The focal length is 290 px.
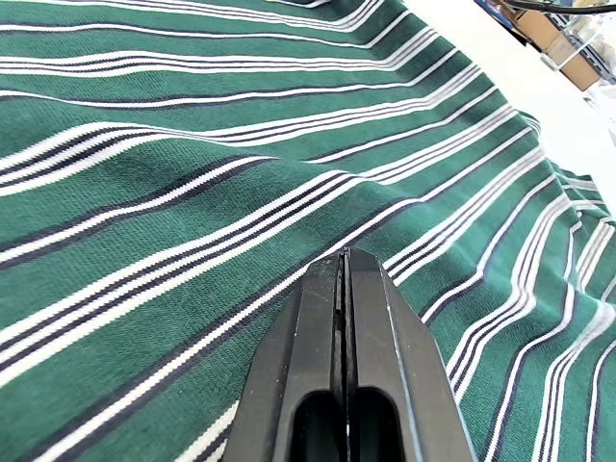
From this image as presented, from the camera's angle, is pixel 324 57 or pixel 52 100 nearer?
pixel 52 100

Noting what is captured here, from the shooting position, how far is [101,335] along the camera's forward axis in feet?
0.26

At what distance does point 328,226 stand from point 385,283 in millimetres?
45

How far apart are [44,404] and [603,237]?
1.018ft

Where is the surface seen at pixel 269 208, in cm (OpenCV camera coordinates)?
(-1.8, -1.4, 10.6)

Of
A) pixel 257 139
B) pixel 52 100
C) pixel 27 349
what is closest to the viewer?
pixel 27 349

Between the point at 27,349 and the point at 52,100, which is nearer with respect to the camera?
the point at 27,349

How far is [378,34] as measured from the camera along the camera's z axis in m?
0.24

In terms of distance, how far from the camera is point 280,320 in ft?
0.21

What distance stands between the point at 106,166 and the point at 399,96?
194mm

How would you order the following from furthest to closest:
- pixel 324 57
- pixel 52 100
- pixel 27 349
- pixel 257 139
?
pixel 324 57 > pixel 257 139 > pixel 52 100 > pixel 27 349

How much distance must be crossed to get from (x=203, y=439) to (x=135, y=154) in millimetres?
86

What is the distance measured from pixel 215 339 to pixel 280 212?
49 millimetres

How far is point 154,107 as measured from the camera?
0.399ft

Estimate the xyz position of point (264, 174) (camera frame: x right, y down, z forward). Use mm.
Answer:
(-20, -27, 107)

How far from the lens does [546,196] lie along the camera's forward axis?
0.21 m

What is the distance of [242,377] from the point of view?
0.08 m

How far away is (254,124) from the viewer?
0.14 meters

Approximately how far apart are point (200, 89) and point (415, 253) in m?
0.12

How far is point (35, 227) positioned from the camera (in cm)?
8.2

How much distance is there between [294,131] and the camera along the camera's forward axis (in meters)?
0.15

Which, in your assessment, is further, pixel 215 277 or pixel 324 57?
pixel 324 57

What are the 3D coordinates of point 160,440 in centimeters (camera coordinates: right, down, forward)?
(-3.7, 4.6, 6.9)
